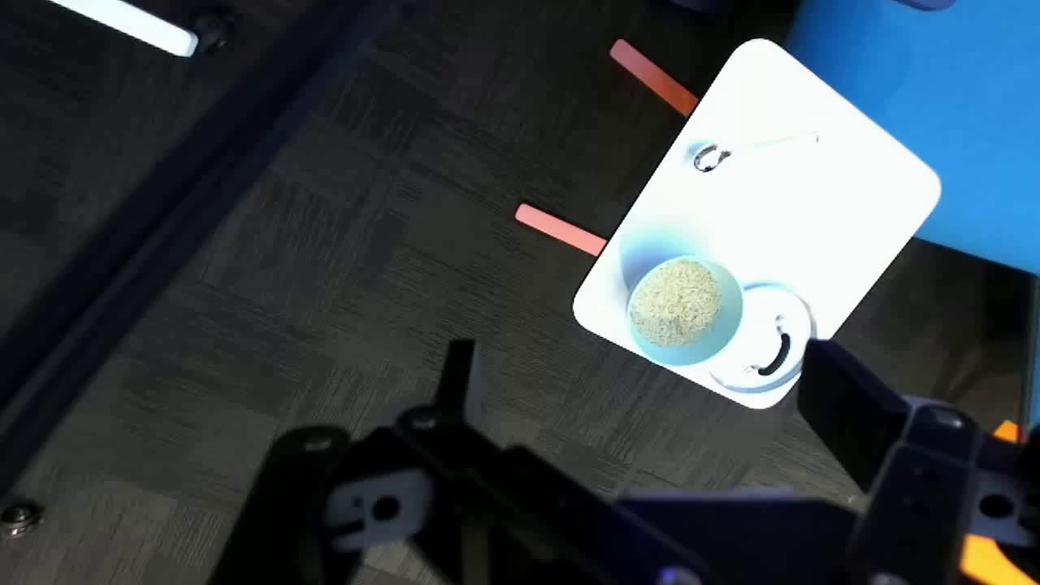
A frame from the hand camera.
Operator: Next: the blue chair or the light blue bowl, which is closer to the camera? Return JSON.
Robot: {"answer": "light blue bowl"}
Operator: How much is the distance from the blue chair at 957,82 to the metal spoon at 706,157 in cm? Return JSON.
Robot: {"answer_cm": 50.3}
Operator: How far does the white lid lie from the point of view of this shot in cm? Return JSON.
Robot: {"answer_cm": 83.8}
